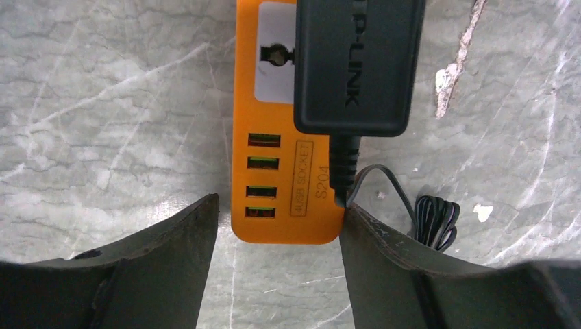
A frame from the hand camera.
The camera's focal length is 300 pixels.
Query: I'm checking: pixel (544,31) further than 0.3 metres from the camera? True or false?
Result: False
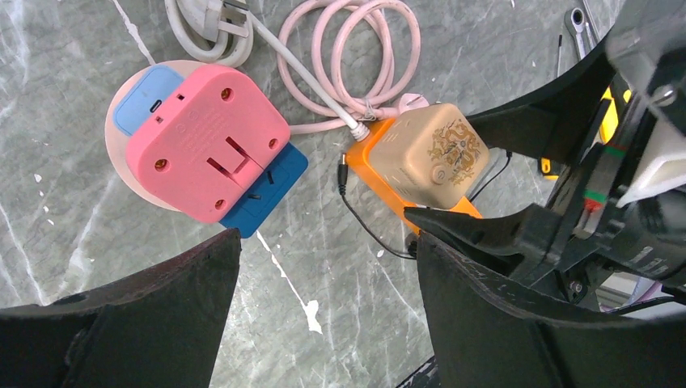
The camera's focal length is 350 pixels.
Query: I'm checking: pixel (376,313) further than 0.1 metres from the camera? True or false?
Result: True
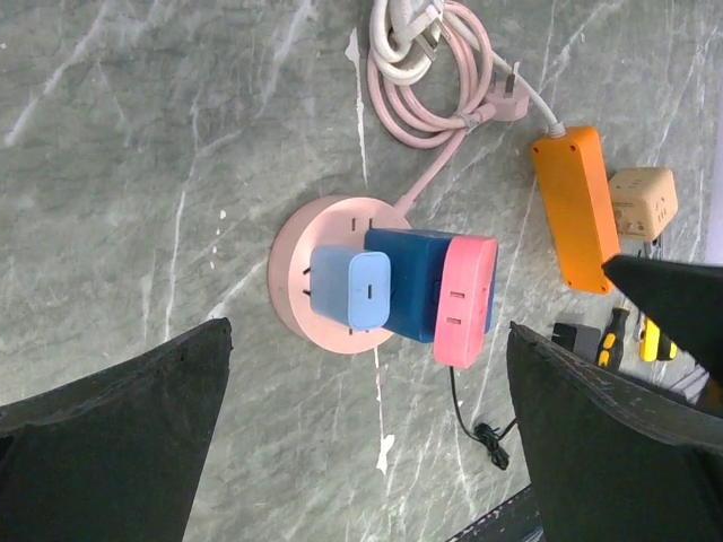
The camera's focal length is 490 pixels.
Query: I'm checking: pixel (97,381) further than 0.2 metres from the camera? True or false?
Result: False
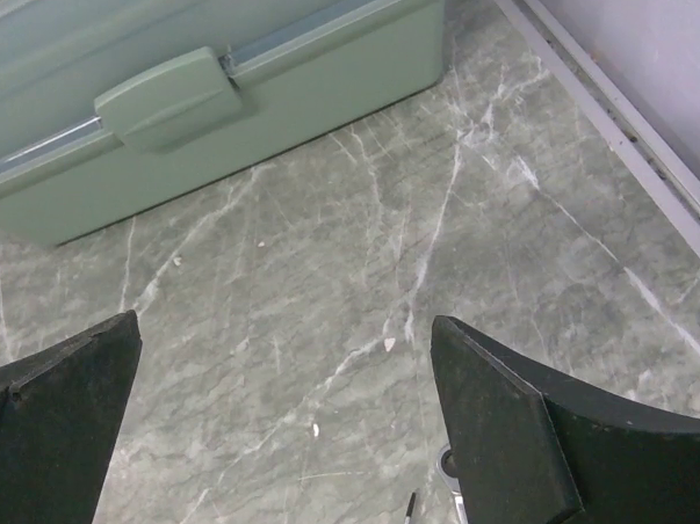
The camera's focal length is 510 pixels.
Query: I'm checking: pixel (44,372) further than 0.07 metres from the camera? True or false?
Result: True
